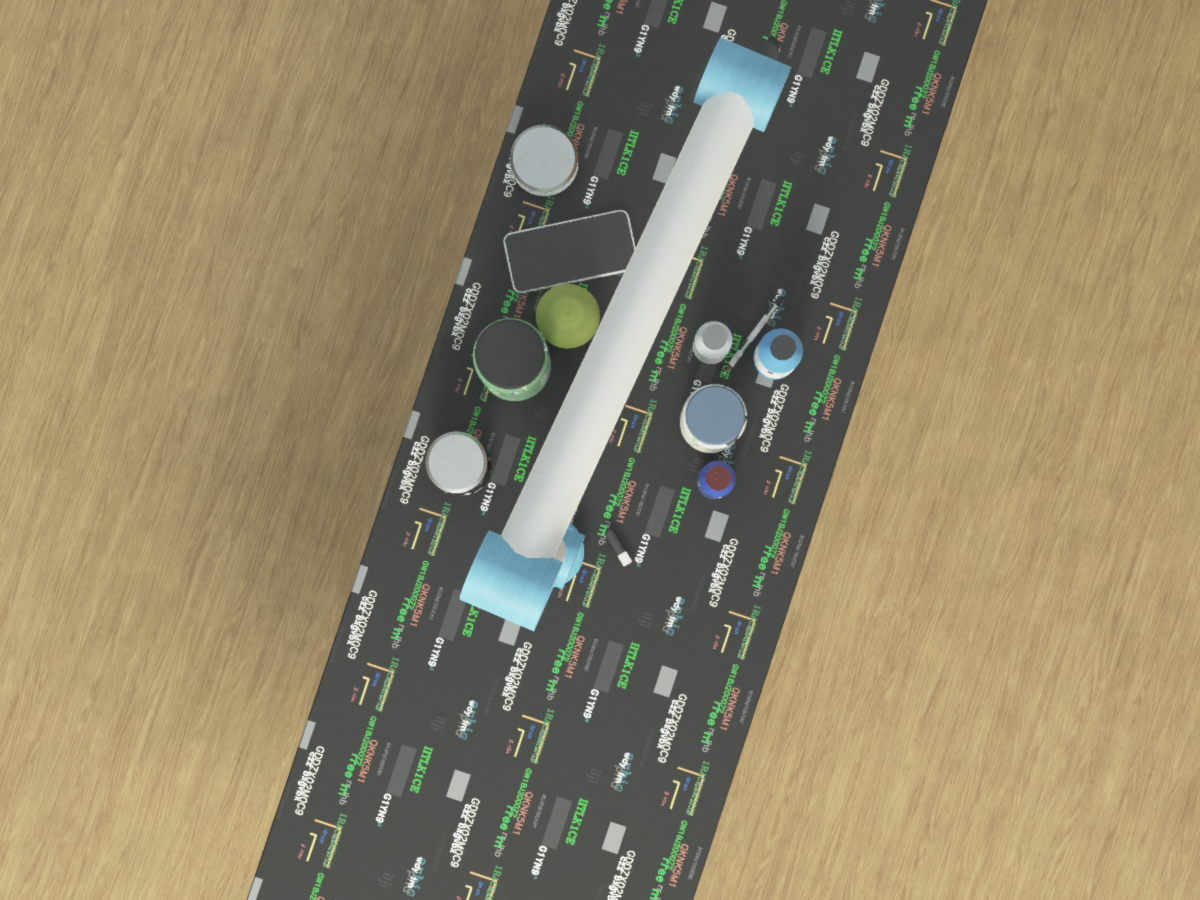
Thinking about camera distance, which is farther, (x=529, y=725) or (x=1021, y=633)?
(x=1021, y=633)

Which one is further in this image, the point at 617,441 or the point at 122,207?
the point at 122,207

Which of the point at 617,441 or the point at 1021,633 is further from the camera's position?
the point at 1021,633

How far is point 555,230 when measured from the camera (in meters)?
2.797

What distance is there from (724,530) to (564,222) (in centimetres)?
43.3

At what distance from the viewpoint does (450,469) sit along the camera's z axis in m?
2.679

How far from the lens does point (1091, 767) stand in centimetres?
370.6

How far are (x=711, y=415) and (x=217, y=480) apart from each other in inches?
52.02

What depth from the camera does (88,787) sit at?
3.709 meters

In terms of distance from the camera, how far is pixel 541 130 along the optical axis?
2.776 meters

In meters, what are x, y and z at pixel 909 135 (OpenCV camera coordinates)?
(0.389, -0.395, 2.810)

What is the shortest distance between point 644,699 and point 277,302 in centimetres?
127.5

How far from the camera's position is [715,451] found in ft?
9.028

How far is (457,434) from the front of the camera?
2.681m

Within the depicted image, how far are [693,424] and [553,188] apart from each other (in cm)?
35.5

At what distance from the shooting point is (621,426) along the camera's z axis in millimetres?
2791

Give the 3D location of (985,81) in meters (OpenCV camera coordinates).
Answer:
(0.650, -0.621, 3.769)
